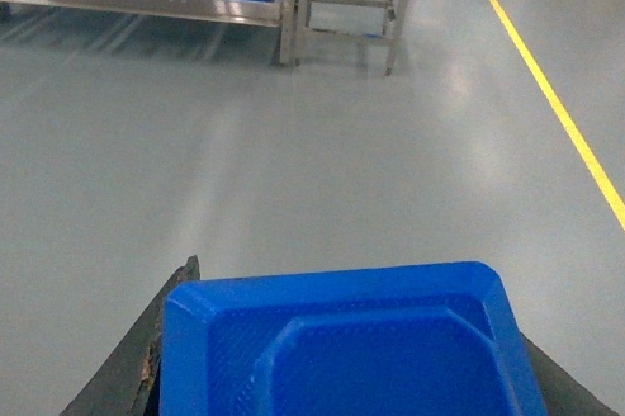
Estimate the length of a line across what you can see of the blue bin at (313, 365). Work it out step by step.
Real size ≈ 4.7 cm
Endpoints: (162, 365), (530, 365)
Apparent size = 530 - 162 = 368 px
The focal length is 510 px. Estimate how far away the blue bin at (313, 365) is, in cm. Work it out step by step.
Depth = focal length × real size / apparent size = 510 × 4.7 / 368 = 6.5 cm
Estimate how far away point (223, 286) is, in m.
0.073
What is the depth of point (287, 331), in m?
0.063
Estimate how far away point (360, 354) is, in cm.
6.3
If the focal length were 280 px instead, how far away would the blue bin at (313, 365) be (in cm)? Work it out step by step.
Depth = focal length × real size / apparent size = 280 × 4.7 / 368 = 3.6 cm
